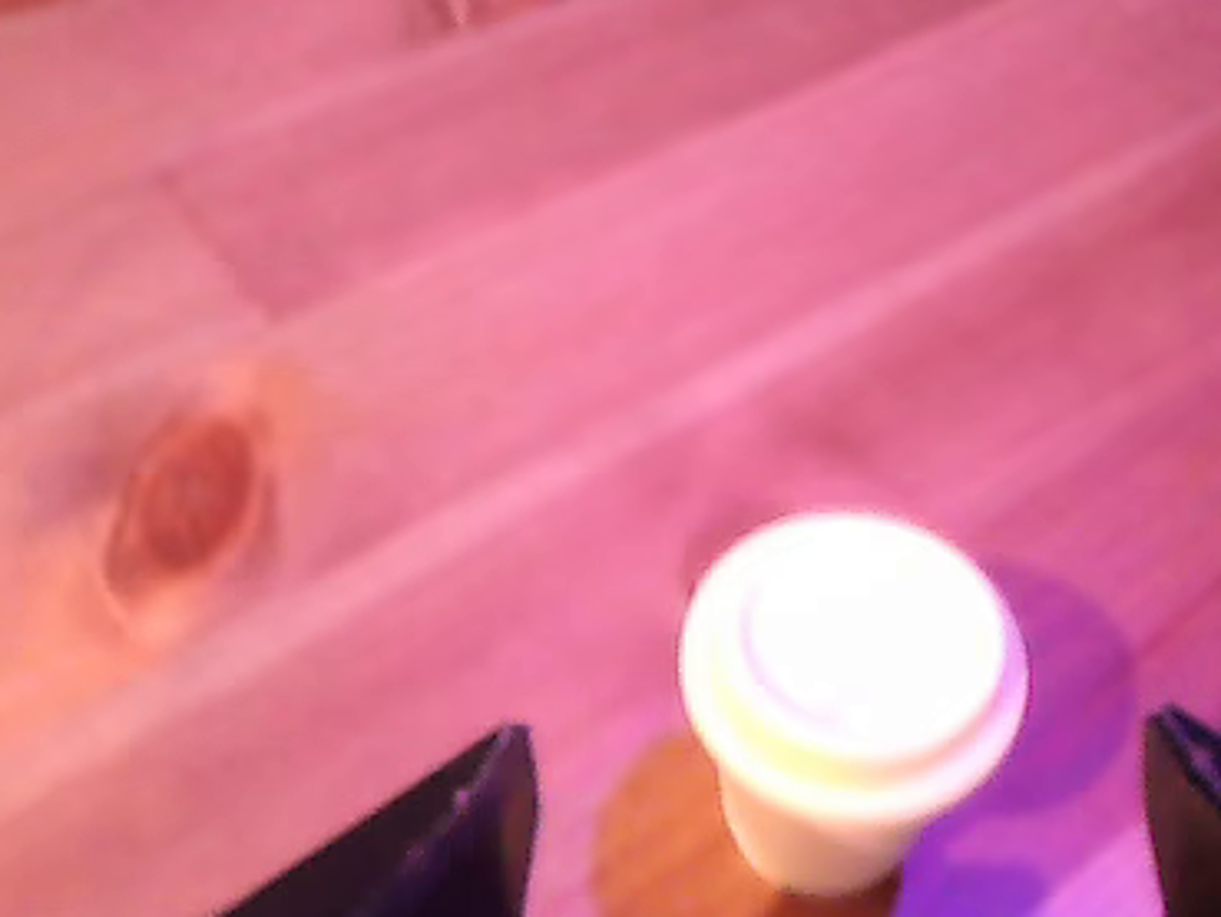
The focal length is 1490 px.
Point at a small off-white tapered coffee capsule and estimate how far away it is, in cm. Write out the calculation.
Position in the image: (848, 690)
Opposite edges: (706, 747), (1016, 632)
Size in the image = √((1016 − 706)² + (747 − 632)²) = 331 px
Physical size ≈ 3.5 cm
Depth = focal length × physical size ÷ size in the image = 1490 × 3.5 ÷ 331 = 15.8 cm
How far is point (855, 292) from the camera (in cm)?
24.9
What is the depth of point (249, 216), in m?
0.248
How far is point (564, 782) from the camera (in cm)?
19.1
